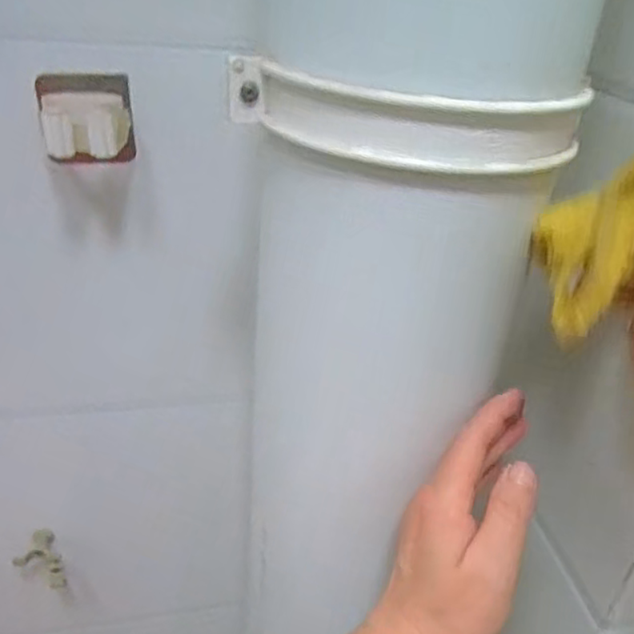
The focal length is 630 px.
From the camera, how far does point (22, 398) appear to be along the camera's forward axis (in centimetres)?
56.0

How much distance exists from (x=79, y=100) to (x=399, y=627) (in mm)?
345

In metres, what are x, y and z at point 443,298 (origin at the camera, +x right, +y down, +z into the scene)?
(0.078, -0.011, 0.385)

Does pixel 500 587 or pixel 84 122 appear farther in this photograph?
pixel 84 122

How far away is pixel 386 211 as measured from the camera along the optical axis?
0.38 metres

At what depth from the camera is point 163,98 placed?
0.44 metres

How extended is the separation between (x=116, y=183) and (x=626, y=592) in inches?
16.96

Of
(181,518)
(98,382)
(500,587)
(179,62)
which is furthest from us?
(181,518)

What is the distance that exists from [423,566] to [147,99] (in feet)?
1.14

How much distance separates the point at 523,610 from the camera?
0.88 m

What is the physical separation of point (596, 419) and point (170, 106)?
36.1 centimetres

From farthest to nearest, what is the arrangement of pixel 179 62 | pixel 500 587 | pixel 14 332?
pixel 14 332, pixel 179 62, pixel 500 587

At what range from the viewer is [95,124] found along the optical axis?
1.241ft

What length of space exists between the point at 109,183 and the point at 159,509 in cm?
38.1

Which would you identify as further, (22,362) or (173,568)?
(173,568)

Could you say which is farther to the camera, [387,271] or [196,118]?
[196,118]

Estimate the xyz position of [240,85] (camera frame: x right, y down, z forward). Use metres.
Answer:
(-0.037, -0.112, 0.303)

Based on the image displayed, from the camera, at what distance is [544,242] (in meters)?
0.31

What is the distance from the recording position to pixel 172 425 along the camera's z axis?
644mm

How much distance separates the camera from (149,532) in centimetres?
68.0

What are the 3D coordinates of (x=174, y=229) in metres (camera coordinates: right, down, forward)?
(-0.112, -0.069, 0.493)

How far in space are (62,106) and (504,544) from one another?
0.35 m

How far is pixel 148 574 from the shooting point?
68.9 cm
